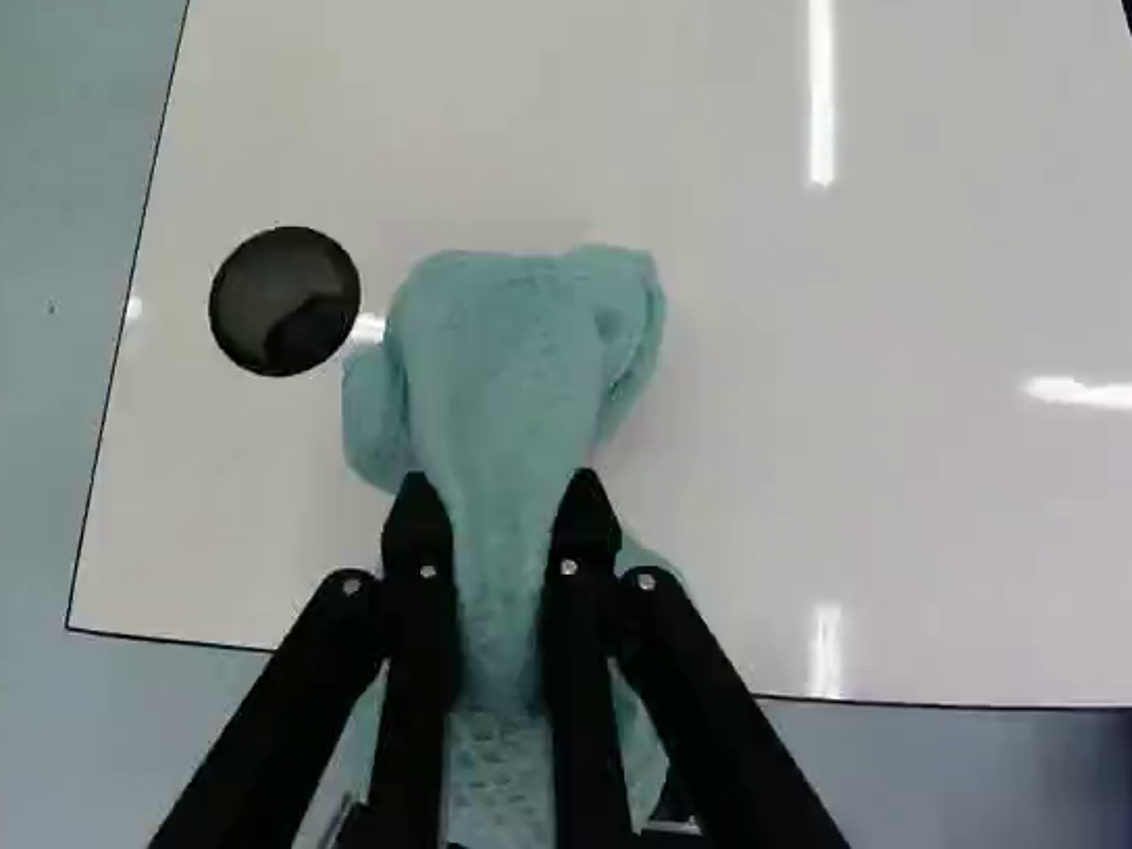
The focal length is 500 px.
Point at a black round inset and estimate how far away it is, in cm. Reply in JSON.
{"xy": [286, 302], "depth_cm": 28.5}
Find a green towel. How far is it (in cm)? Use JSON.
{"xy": [510, 363], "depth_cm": 13.2}
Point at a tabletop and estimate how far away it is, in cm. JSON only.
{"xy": [743, 119], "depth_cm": 28.7}
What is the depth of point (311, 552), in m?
0.259
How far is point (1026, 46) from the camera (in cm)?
28.4
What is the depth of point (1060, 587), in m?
0.233
